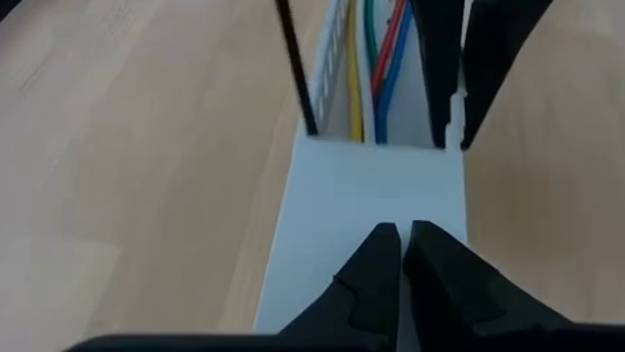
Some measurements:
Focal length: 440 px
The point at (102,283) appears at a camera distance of 15.2 centimeters.
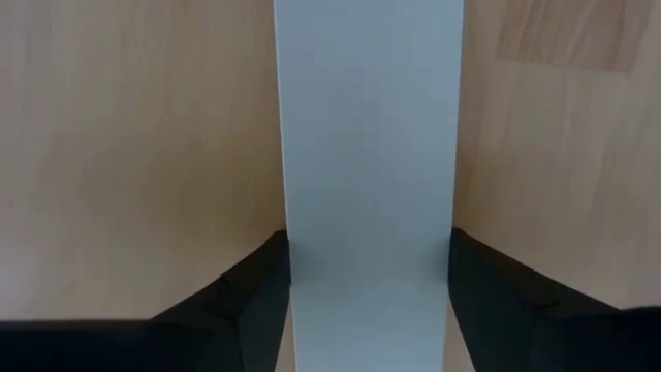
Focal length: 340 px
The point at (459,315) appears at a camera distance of 9.1 centimeters.
